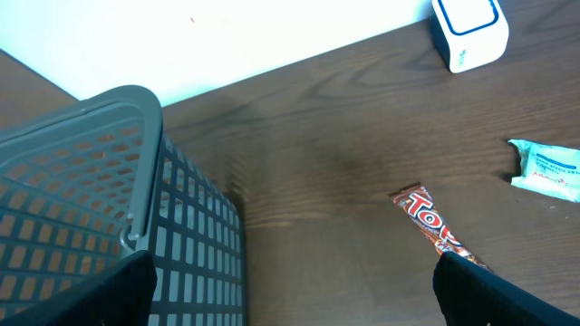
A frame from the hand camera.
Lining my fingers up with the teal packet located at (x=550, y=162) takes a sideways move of 339 millimetres right.
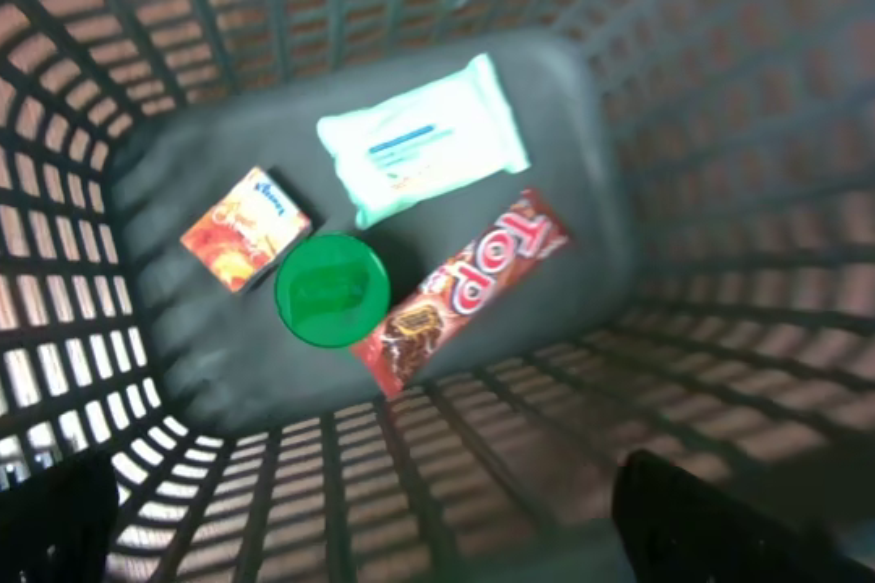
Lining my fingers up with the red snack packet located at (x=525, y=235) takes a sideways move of 117 millimetres right.
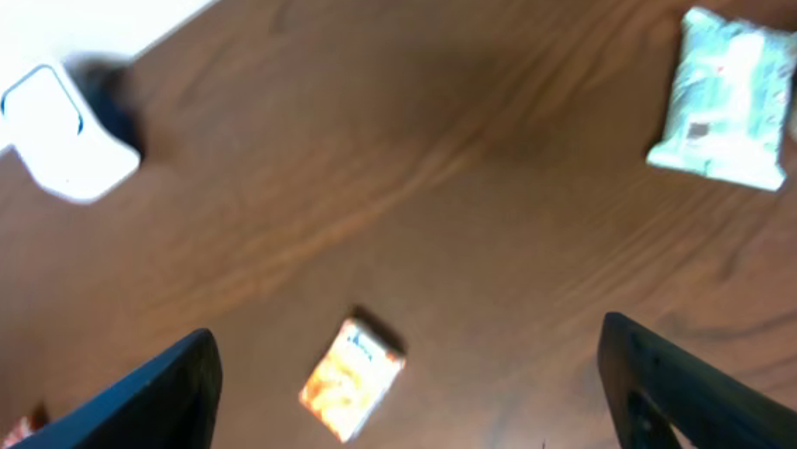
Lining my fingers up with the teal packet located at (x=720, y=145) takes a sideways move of 234 millimetres right.
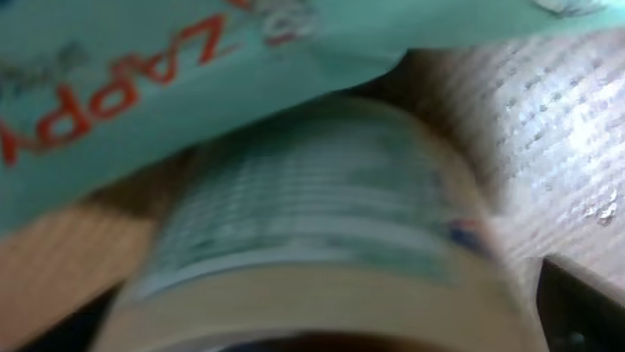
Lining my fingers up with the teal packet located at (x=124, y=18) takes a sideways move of 26 millimetres left.
